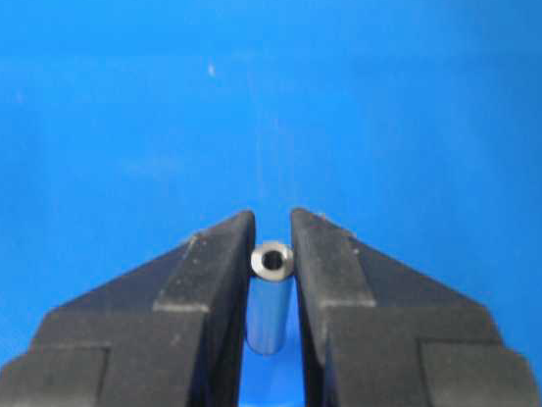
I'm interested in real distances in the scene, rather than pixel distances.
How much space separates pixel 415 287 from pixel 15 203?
19.8 cm

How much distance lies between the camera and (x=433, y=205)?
0.26m

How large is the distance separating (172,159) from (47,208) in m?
0.05

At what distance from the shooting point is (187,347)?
0.08m

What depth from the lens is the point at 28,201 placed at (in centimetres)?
25.1

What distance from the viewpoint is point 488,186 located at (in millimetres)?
270

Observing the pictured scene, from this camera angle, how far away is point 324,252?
4.38 inches

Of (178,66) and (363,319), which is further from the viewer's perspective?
(178,66)

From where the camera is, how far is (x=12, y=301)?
0.23 meters

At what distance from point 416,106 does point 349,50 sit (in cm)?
4.1

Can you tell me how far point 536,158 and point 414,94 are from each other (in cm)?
6.0

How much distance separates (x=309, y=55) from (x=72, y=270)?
141 mm

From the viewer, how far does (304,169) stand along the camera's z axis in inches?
10.42

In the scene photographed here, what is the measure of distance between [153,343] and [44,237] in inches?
7.16

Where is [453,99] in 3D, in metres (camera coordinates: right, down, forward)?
(0.083, -0.047, 0.288)

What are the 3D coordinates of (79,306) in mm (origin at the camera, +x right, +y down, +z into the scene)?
(-26, 14, 86)

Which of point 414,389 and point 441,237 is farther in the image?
point 441,237

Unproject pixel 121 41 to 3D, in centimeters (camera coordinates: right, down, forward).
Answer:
(-6.7, -7.2, 28.6)

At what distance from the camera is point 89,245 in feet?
0.80

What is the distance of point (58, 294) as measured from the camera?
0.767 feet

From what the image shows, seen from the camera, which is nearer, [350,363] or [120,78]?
[350,363]
